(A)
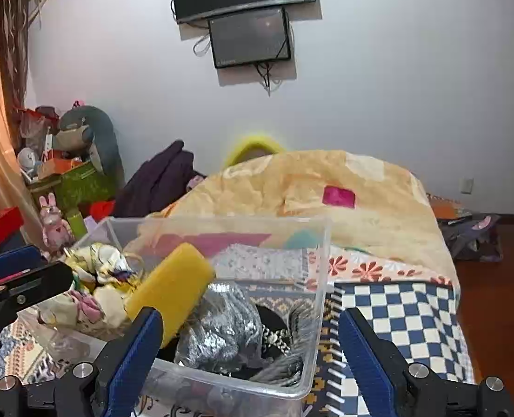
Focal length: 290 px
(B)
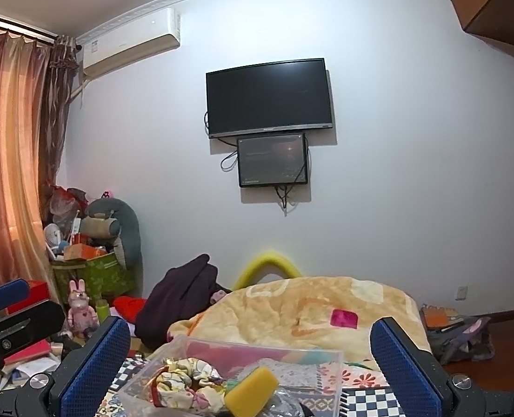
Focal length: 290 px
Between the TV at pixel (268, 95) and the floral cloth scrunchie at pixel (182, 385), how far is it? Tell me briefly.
About 1.59 m.
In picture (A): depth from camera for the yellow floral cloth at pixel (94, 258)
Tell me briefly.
About 0.20 m from the camera.
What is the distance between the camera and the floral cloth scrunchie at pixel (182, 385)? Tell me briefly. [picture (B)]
Roughly 0.27 m from the viewpoint.
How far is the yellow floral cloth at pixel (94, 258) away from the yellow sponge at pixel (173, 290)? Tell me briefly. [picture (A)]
About 0.09 m apart.
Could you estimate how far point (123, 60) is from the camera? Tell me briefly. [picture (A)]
About 1.47 m from the camera.
